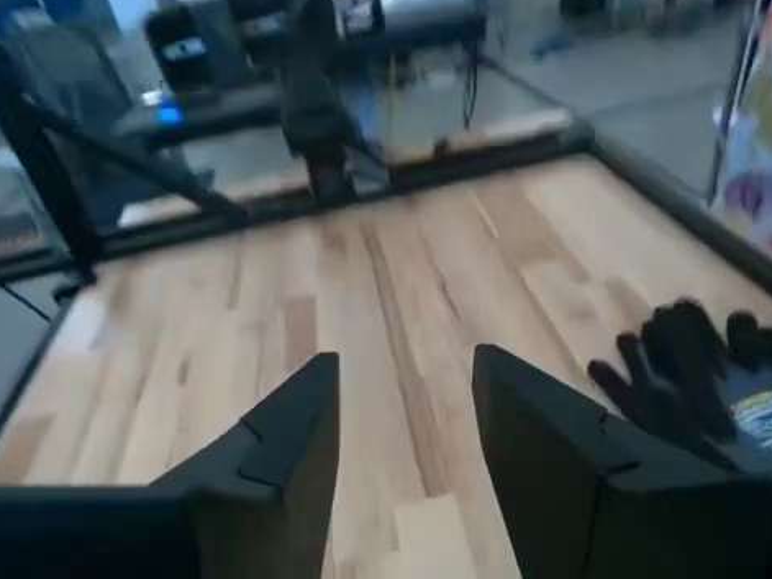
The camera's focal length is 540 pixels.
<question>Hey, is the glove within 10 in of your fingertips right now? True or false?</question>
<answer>false</answer>
